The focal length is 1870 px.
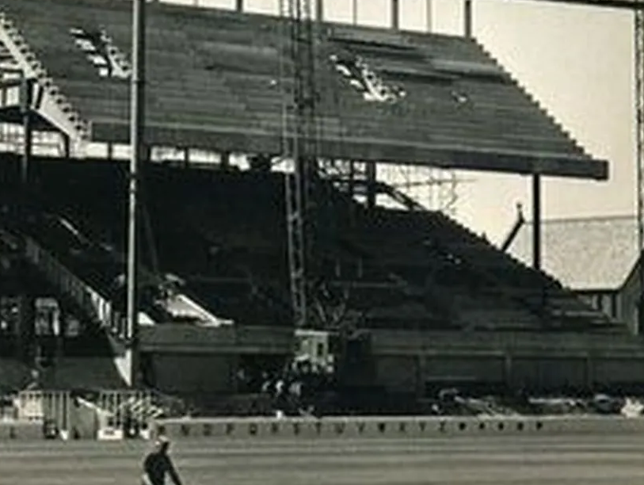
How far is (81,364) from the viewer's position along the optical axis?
74.6 m

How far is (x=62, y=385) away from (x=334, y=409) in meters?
11.2

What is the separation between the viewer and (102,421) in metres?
58.8

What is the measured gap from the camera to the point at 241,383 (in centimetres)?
7661

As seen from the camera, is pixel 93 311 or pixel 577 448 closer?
pixel 577 448

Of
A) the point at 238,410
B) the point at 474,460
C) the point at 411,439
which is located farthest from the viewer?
the point at 238,410

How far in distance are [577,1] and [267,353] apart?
62.5ft

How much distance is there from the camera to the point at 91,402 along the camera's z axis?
203ft

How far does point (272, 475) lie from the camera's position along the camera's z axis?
36945mm

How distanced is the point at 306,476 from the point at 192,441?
17.8 meters

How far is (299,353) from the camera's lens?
77.6 m

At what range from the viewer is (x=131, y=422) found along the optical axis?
57768mm

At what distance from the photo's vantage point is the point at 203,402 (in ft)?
236

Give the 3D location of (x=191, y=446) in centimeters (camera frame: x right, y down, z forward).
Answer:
(-350, 544, 5029)

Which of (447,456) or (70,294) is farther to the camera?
(70,294)

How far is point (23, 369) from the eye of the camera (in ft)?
235

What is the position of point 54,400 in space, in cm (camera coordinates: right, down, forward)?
(-843, 498, 5904)

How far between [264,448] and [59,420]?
10196mm

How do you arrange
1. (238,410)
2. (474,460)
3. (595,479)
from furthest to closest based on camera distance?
1. (238,410)
2. (474,460)
3. (595,479)

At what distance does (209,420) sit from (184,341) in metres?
11.1

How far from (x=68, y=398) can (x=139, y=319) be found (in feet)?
54.2

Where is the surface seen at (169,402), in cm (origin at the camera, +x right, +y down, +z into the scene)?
(-557, 584, 6876)

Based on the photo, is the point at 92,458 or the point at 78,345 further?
the point at 78,345
